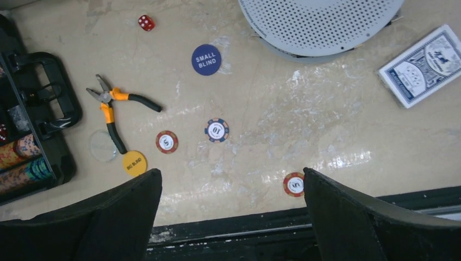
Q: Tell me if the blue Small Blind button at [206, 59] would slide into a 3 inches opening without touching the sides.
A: Yes
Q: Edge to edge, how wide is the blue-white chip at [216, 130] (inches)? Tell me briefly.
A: Around 1.6 inches, I'd say.
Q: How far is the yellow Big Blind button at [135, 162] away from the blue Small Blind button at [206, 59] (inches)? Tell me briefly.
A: About 8.7 inches apart.
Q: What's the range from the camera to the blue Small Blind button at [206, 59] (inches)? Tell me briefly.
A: Roughly 14.5 inches.
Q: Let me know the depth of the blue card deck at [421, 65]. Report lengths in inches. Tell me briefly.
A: Close to 11.9 inches.
